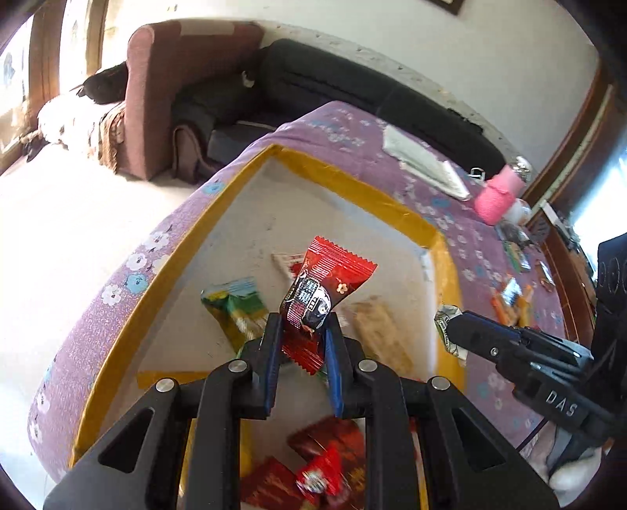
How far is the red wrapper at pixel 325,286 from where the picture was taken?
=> 110 mm
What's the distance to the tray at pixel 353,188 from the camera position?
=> 248 mm
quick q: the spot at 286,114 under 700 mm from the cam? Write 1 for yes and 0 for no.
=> 0
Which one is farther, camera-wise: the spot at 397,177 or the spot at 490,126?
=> the spot at 490,126
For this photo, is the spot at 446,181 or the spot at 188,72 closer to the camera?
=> the spot at 446,181
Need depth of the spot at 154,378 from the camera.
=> 106 mm
